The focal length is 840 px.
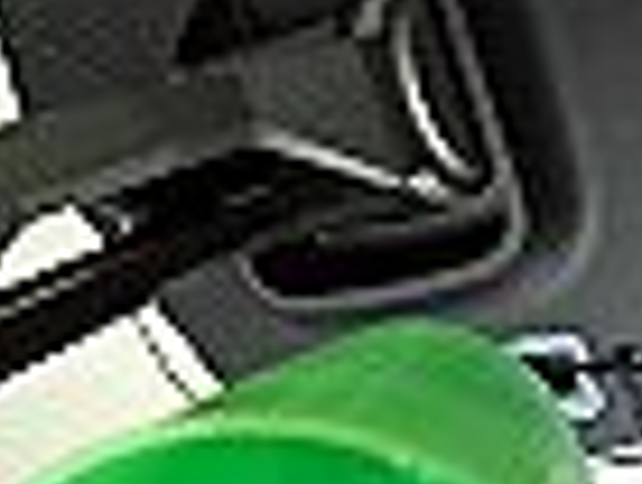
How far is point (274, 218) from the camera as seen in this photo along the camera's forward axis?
0.393 metres

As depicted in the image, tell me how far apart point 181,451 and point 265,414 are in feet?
0.109

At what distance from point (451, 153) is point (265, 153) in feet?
0.310

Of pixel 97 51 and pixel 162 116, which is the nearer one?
pixel 162 116

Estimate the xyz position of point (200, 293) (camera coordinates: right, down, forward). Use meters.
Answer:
(-0.087, 0.038, 0.651)

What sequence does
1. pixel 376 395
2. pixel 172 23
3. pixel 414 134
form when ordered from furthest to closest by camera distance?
pixel 172 23 → pixel 414 134 → pixel 376 395

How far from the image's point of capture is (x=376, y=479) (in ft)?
0.578

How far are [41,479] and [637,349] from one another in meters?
0.379

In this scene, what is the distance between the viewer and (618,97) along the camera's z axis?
0.424m

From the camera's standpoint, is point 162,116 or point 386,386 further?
point 162,116

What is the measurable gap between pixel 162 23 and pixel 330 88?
9.47 inches

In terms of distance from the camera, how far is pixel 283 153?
40.0 cm

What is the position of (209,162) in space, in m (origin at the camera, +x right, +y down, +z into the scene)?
(-0.049, -0.036, 0.396)

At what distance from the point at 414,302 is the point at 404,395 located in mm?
376

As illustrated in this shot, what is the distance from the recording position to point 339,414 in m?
0.124

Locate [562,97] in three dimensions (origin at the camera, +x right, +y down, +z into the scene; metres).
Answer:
(0.130, -0.078, 0.438)

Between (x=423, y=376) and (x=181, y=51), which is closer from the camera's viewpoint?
(x=423, y=376)

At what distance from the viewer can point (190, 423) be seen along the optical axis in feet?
0.429

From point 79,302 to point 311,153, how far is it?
0.121 m

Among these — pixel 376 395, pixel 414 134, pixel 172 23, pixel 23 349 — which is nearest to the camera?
pixel 376 395

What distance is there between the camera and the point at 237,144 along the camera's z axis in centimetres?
36.5

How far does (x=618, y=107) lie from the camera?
0.425 meters

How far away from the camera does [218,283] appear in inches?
24.95
